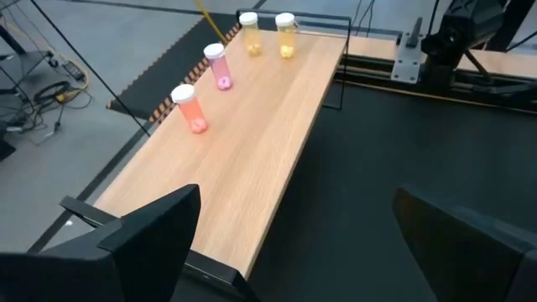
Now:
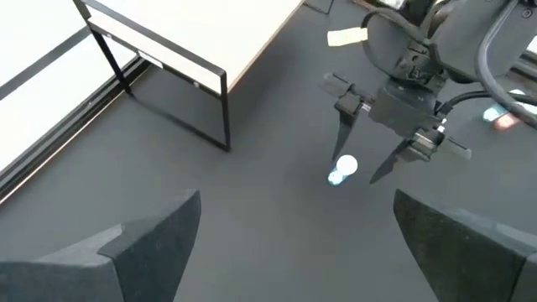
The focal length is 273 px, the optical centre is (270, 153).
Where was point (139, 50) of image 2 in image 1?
hidden
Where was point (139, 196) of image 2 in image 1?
out of view
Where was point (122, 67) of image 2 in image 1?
hidden
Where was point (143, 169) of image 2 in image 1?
out of view
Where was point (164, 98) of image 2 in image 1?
hidden
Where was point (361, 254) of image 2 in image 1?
out of view
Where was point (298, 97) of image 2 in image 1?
[333, 218]
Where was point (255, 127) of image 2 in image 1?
[292, 272]
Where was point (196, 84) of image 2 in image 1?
[206, 277]
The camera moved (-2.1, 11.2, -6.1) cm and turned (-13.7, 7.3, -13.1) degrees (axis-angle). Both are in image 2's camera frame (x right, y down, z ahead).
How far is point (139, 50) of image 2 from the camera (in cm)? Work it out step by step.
Same point in image 1: hidden, so can't triangulate
Depth ≈ 32.3 cm
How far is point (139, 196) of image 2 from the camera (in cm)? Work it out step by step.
Same point in image 1: out of view, so can't triangulate
Depth ≈ 39.4 cm
